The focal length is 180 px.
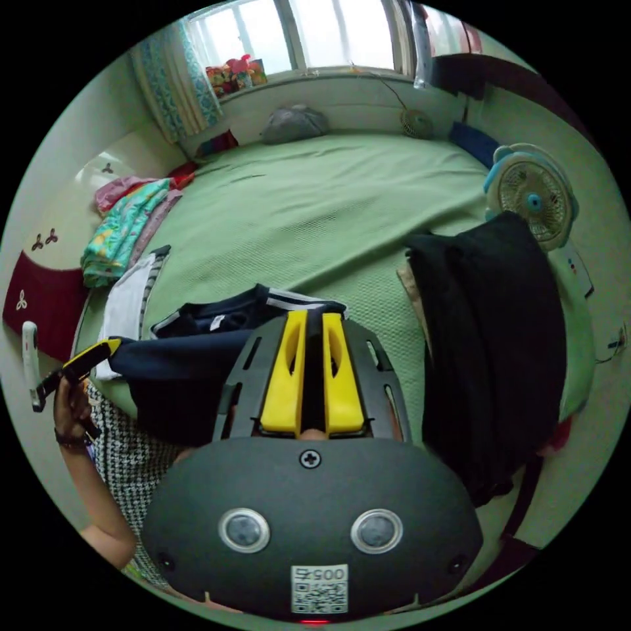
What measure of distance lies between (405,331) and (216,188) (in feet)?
2.941

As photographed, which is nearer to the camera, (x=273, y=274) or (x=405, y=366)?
(x=405, y=366)

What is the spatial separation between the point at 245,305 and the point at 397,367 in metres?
0.272

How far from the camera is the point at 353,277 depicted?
319mm

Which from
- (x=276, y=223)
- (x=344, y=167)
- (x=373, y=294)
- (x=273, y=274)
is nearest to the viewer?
(x=373, y=294)

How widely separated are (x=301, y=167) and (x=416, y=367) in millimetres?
768

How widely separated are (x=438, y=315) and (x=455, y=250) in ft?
0.286

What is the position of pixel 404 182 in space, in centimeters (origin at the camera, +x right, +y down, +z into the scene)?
(27.3, -42.7, 44.2)

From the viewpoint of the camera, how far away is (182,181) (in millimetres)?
696

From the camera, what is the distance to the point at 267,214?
43.6cm

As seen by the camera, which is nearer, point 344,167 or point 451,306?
point 451,306

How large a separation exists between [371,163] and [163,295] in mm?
811

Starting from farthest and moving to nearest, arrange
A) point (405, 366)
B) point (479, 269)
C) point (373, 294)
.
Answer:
point (373, 294)
point (405, 366)
point (479, 269)

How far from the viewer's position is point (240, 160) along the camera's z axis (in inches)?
29.07

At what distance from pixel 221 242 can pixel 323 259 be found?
0.922 ft

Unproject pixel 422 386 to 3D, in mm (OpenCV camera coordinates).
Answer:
(153, 97, 233)

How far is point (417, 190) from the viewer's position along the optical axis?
0.415 m

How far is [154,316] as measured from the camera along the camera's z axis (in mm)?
355

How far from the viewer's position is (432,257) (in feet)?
0.659

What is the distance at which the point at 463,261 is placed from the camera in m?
0.176

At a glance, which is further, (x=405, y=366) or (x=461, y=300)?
(x=405, y=366)

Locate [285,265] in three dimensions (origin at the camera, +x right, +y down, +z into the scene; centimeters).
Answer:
(-6.4, -10.8, 35.9)

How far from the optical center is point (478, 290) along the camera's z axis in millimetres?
161
